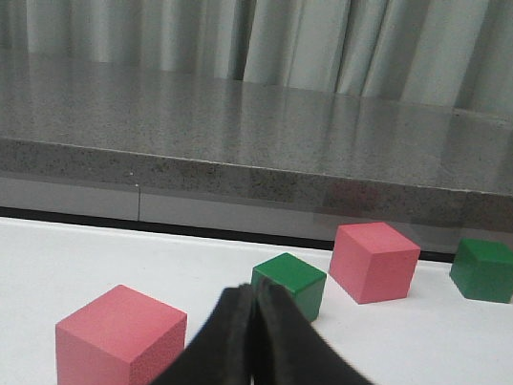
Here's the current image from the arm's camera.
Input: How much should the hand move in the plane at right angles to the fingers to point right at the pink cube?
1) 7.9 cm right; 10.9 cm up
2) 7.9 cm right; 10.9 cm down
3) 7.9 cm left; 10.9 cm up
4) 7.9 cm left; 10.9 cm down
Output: 4
